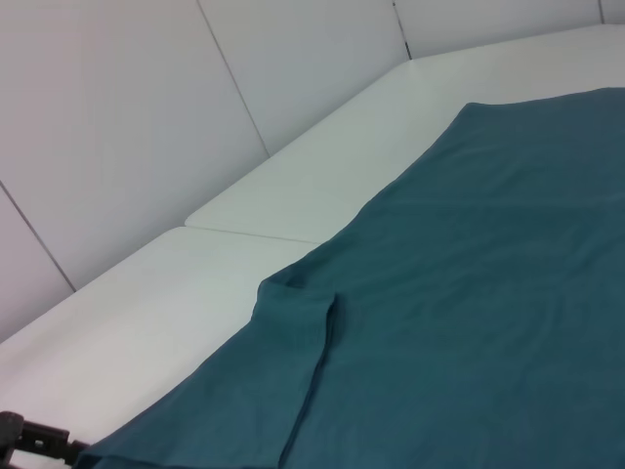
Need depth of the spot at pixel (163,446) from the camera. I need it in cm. 43.7 centimeters
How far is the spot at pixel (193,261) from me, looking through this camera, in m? 0.752 meters
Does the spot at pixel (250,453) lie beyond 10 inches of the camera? yes
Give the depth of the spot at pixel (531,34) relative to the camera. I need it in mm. 1007 millimeters
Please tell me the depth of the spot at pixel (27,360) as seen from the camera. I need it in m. 0.693 meters
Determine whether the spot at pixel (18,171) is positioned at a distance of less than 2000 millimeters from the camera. yes
